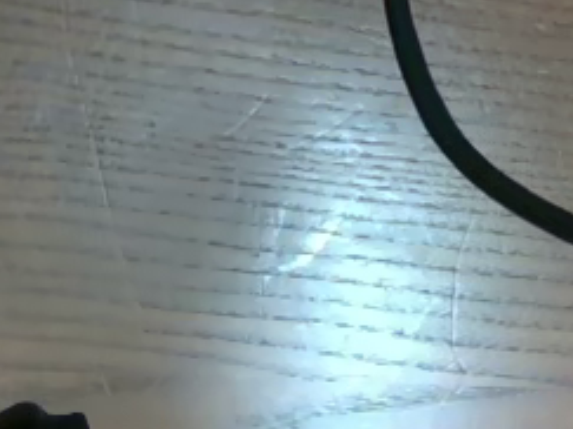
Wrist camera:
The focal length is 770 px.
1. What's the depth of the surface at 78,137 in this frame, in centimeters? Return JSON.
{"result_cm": 18.4}
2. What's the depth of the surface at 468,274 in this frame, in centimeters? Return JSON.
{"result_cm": 19.9}
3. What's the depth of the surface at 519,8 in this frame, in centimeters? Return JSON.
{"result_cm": 16.2}
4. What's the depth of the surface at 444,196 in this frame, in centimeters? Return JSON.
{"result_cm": 18.7}
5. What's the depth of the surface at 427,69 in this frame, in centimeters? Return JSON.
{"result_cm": 17.1}
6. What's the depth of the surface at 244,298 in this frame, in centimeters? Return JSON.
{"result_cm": 20.6}
